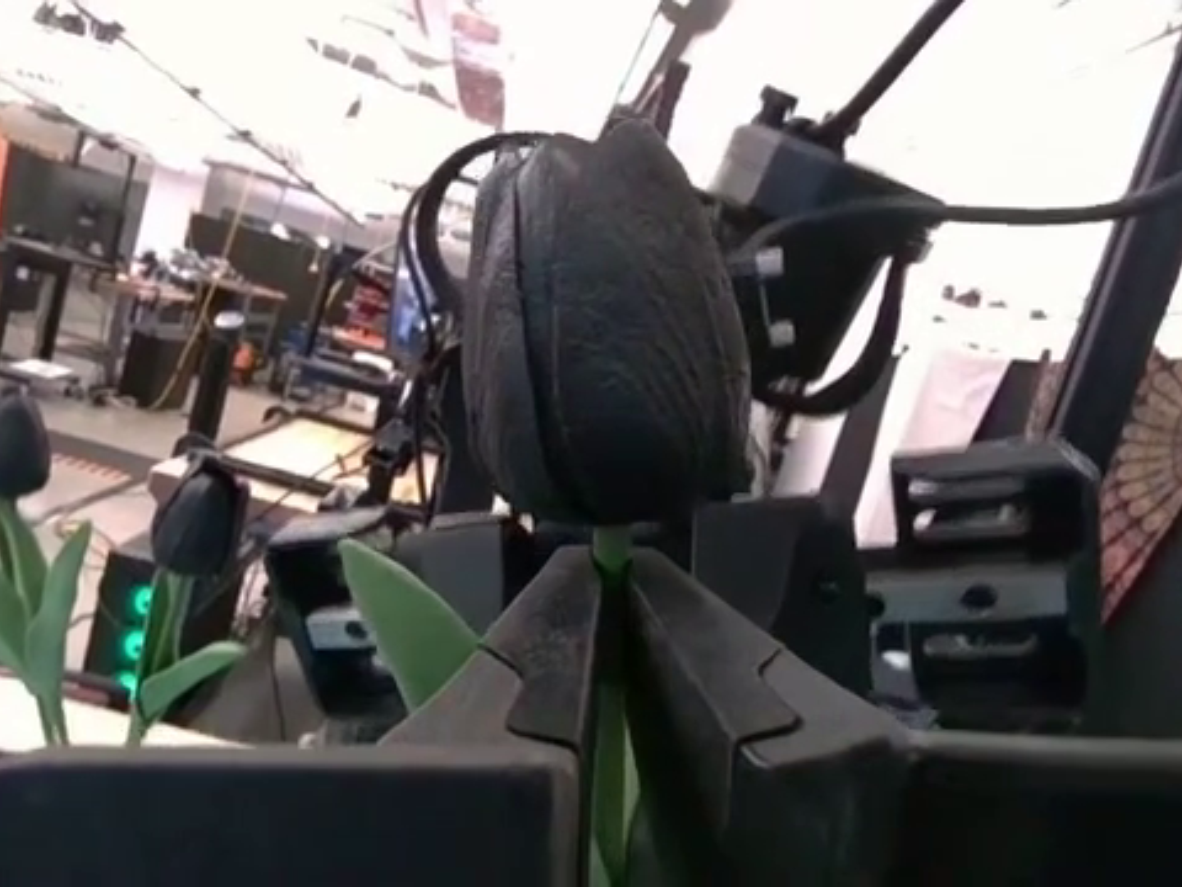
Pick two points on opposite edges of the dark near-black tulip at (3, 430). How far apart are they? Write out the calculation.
True size ≈ 4.6 cm
Opposite edges: (3, 390), (3, 498)
Apparent size = 498 - 390 = 108 px
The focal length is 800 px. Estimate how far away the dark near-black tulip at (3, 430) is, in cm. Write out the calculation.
Distance from the camera = focal length · true size / apparent size = 800 · 4.6 / 108 = 34.1 cm
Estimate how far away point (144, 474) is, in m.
4.18
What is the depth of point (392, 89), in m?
4.92
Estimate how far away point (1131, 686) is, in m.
2.19
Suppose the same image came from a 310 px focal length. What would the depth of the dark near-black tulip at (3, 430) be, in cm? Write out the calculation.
Distance from the camera = focal length · true size / apparent size = 310 · 4.6 / 108 = 13.2 cm
